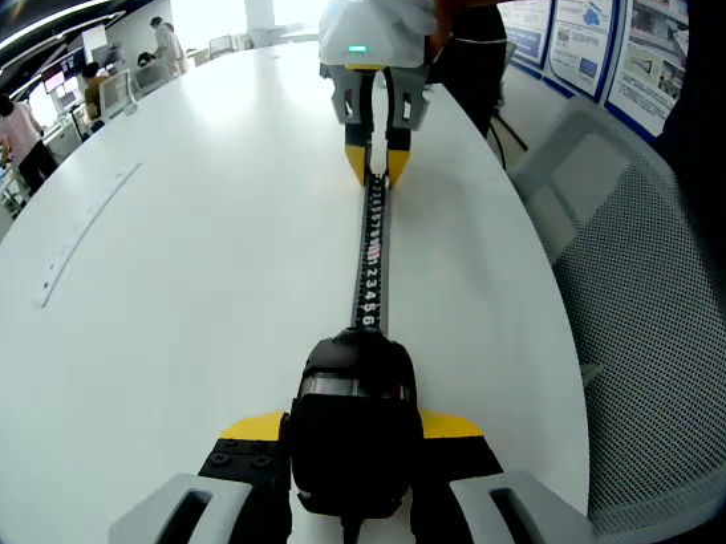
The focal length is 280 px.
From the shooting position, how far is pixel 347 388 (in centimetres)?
8.4

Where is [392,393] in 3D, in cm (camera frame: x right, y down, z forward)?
(0.9, 3.8, 8.4)

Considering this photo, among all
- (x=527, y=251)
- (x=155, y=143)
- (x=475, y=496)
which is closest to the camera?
(x=475, y=496)

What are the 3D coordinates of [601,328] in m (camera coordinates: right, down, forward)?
(0.233, 0.054, 0.199)

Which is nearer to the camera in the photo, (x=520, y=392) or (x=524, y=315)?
(x=520, y=392)

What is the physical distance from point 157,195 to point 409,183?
12.51 inches

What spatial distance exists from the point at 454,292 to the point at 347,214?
0.396ft

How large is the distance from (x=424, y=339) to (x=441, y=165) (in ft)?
0.752

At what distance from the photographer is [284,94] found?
50.1 centimetres

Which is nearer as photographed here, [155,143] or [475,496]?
[475,496]

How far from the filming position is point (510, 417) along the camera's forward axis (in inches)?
5.92

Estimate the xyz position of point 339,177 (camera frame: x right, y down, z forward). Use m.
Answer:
(-0.026, -0.104, 0.298)

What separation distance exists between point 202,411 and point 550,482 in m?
0.237

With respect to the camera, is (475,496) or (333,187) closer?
(475,496)

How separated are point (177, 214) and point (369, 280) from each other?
23.2 centimetres

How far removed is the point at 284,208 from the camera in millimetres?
264

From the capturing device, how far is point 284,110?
0.433 metres

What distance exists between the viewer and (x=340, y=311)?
199 millimetres

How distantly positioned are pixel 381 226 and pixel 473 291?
9.3cm

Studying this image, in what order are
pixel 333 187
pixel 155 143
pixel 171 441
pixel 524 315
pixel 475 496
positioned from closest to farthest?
1. pixel 475 496
2. pixel 171 441
3. pixel 524 315
4. pixel 333 187
5. pixel 155 143

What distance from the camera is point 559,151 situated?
0.268 meters

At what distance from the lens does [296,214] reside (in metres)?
0.259

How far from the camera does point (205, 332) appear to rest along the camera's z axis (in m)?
0.183
